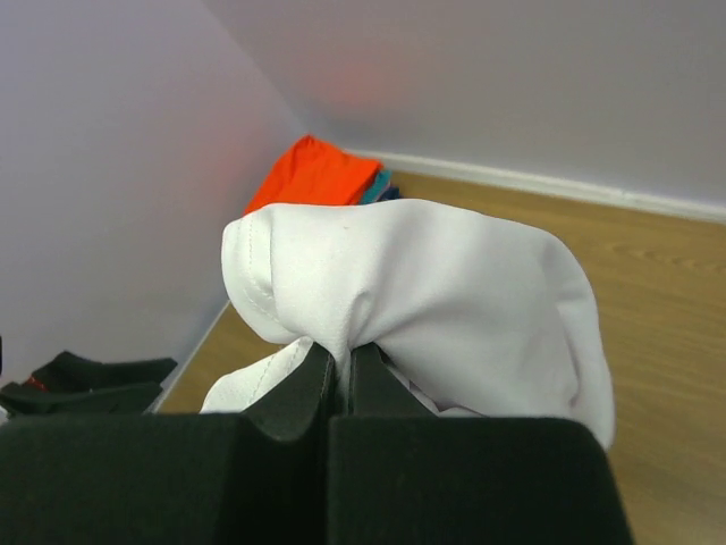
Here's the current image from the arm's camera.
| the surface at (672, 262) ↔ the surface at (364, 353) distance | 545 mm. |
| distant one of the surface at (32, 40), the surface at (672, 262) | The surface at (32, 40). |
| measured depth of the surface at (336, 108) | 824 mm. |
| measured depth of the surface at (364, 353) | 114 mm. |
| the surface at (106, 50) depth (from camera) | 666 mm. |
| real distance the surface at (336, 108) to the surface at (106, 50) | 375 mm. |
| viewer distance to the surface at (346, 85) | 739 mm. |
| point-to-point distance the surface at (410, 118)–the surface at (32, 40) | 547 mm. |
